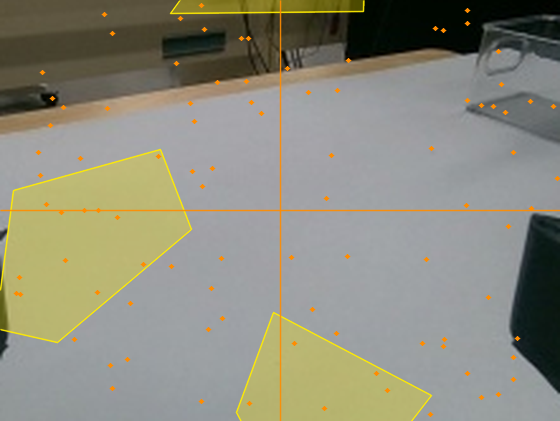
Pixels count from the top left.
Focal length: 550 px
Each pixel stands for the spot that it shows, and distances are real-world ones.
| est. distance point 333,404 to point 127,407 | 76 mm. |
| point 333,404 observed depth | 210 mm. |
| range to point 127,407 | 197 mm. |
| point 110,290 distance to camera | 253 mm. |
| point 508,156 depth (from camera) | 433 mm. |
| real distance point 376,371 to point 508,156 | 265 mm. |
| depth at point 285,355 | 229 mm. |
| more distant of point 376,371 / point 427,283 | Point 427,283. |
